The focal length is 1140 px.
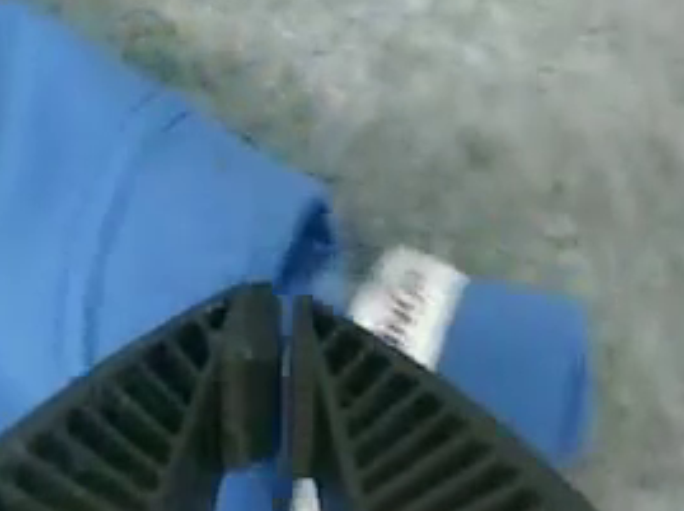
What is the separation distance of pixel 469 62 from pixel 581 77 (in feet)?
0.057

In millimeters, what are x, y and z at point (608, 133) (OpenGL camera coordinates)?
(41, 18, -173)

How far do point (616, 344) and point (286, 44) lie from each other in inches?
2.75

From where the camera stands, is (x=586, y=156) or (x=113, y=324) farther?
(x=586, y=156)

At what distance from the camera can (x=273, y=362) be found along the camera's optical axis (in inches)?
4.83

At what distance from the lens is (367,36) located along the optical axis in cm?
16.4

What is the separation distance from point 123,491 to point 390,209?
0.080 metres

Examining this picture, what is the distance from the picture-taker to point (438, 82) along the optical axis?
16.7 cm

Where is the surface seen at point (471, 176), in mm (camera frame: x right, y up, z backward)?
(19, 12, -171)

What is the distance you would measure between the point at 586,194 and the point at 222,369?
7.7 centimetres

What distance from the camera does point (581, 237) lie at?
6.92 inches

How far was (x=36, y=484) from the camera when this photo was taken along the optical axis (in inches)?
3.91

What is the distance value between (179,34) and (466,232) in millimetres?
52

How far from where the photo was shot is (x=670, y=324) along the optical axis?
0.182m

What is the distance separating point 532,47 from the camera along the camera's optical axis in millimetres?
168

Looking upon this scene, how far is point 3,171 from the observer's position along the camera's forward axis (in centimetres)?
14.1

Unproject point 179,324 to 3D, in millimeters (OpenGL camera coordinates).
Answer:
(-17, -7, -122)

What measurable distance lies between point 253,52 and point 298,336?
0.176ft

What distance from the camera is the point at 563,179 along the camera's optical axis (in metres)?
0.173

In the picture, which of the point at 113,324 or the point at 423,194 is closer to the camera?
the point at 113,324
